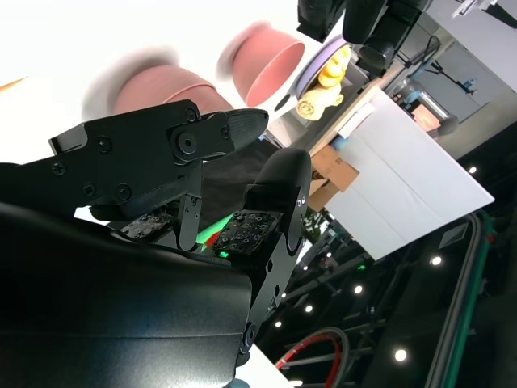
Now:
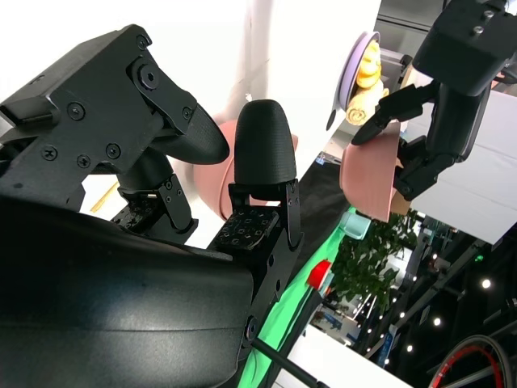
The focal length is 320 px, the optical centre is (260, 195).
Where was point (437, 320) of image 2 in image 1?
[309, 307]
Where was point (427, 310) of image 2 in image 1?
[305, 297]
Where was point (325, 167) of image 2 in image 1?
[262, 144]
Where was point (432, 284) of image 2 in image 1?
[317, 277]
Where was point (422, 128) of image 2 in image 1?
[360, 142]
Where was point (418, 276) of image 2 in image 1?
[309, 267]
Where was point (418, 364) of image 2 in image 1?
[280, 338]
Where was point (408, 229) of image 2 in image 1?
[316, 225]
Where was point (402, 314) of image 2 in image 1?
[283, 295]
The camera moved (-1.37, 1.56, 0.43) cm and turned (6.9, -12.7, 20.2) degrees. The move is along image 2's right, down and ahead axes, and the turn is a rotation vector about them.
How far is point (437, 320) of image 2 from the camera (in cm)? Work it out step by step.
Same point in image 1: (309, 307)
Lens distortion: small
With the camera's turn undone = (309, 307) rotated by (-6.9, 12.7, -20.2) degrees = (437, 322)
Shift in y = 322 - 320 = 2 px, too small to triangulate
Depth ≈ 513.2 cm
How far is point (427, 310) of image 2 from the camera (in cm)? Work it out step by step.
Same point in image 1: (305, 297)
Lens distortion: small
With the camera's turn undone = (305, 297) rotated by (-6.9, 12.7, -20.2) degrees = (428, 312)
Shift in y = 312 - 310 = 2 px, too small to triangulate
Depth ≈ 534.0 cm
